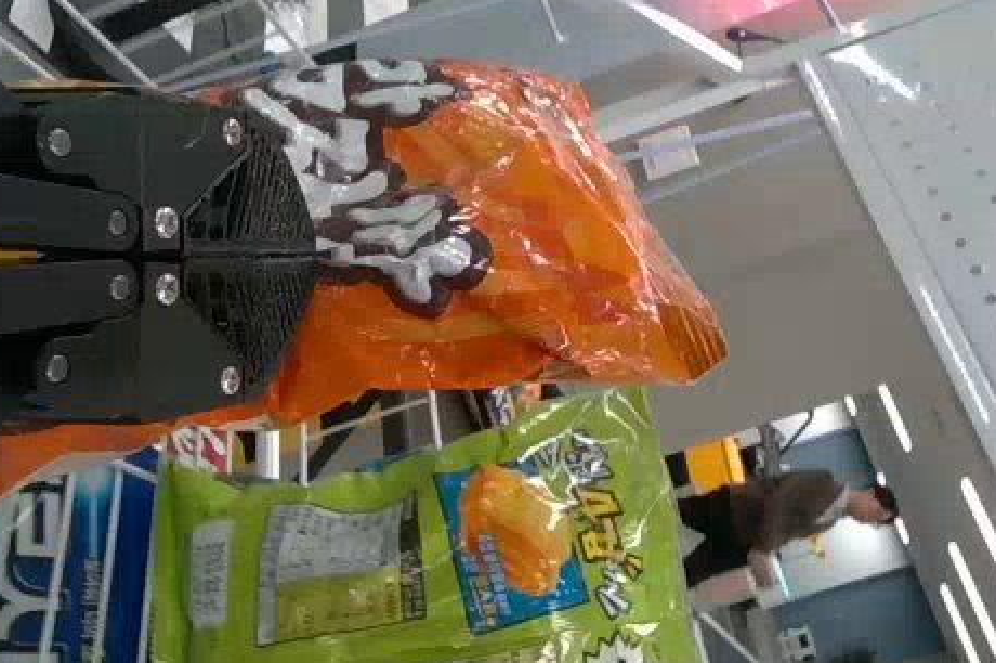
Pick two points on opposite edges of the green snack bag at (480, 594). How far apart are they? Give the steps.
Physical span ~ 21.6 cm
Edge pixels: (153, 616), (682, 581)
Span in pixels = sqrt((682 - 153)**2 + (616 - 581)**2) = 530 px
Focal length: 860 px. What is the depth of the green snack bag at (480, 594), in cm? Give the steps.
Depth = focal length * physical span / span in pixels = 860 * 21.6 / 530 = 35.0 cm
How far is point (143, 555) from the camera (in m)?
0.374
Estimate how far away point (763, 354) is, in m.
1.909
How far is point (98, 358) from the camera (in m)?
0.117
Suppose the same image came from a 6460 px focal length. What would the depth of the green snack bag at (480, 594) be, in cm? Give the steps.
Depth = focal length * physical span / span in pixels = 6460 * 21.6 / 530 = 263.3 cm
